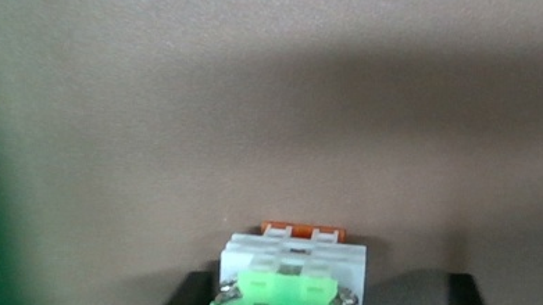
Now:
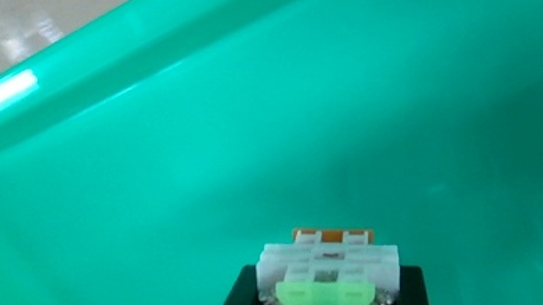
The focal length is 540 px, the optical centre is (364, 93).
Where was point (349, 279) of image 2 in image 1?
moved
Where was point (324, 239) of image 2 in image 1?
moved
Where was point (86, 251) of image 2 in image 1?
out of view
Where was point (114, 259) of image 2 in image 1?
out of view
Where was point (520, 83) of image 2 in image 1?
out of view
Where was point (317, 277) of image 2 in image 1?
moved
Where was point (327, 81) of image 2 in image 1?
out of view
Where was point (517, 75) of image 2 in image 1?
out of view
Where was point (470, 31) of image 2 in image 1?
out of view
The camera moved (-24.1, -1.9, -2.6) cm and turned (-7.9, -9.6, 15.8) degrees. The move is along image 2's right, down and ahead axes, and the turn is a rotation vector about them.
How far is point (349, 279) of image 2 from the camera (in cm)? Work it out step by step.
Match in image 1: it moved, so can't triangulate
Depth ~ 13.1 cm
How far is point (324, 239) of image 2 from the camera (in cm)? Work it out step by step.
Match in image 1: it moved, so can't triangulate
Depth ~ 16.2 cm
